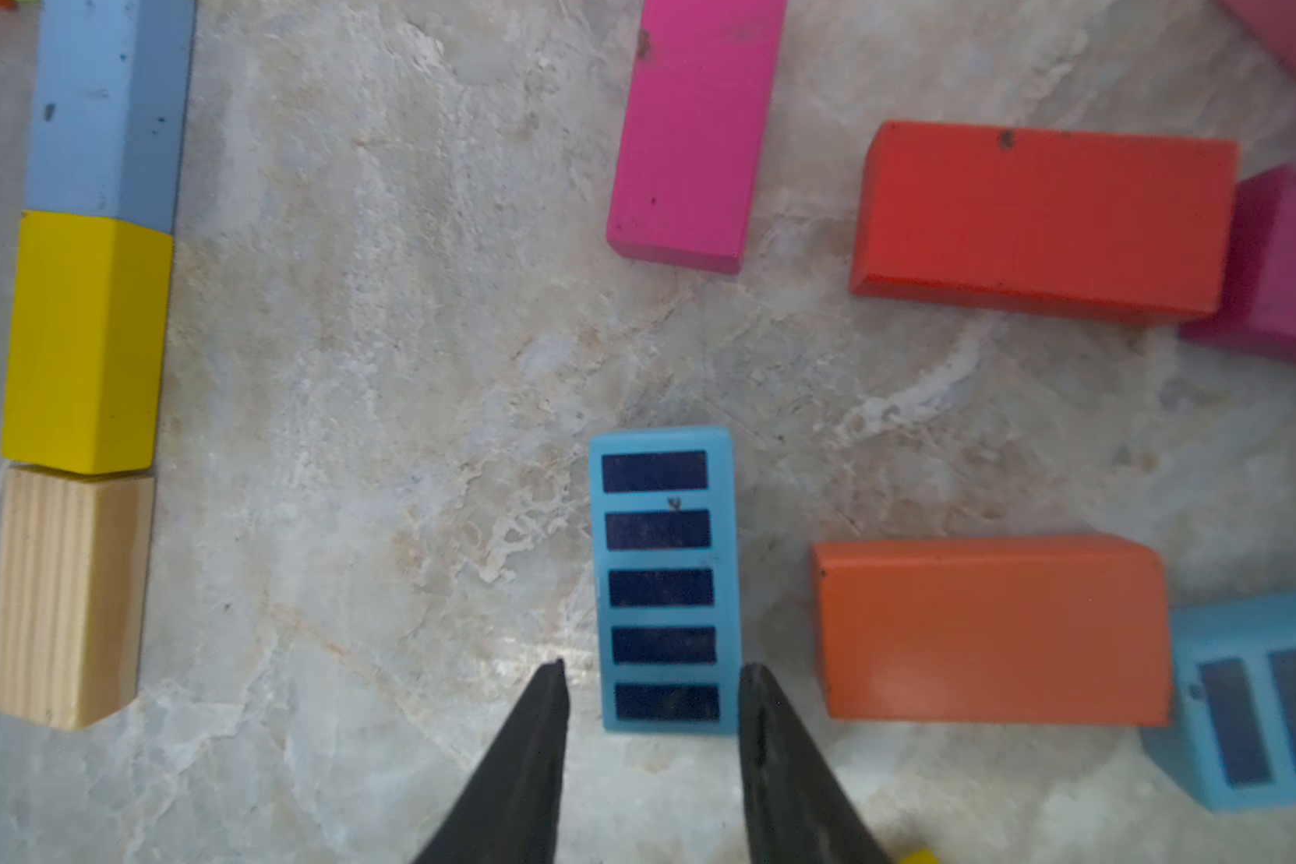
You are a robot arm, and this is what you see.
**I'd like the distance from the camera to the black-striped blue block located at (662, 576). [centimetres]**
10.5 centimetres

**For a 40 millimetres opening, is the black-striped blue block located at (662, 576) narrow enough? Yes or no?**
yes

